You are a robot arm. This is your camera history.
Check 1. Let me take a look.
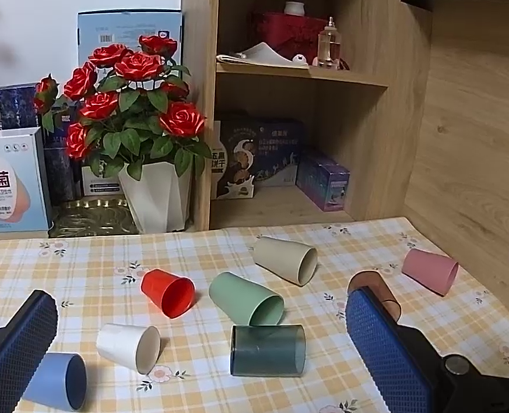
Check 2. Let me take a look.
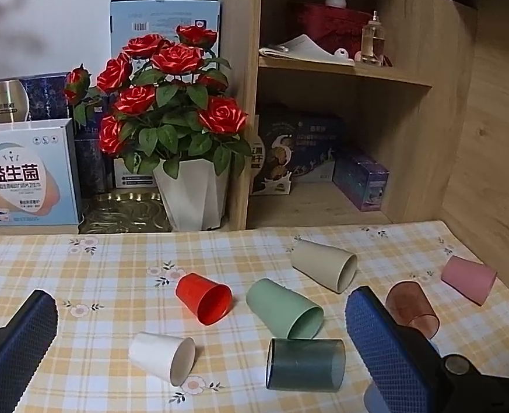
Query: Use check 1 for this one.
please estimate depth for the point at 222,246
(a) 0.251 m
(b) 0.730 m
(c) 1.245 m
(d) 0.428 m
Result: (b) 0.730 m
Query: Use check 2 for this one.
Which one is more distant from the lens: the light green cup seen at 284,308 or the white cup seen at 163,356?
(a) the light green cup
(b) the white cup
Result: (a) the light green cup
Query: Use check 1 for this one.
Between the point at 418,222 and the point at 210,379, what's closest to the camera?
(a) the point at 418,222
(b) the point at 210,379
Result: (b) the point at 210,379
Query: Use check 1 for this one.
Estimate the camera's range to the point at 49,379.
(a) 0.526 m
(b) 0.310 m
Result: (b) 0.310 m
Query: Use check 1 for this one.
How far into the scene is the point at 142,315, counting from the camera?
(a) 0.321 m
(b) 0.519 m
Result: (b) 0.519 m
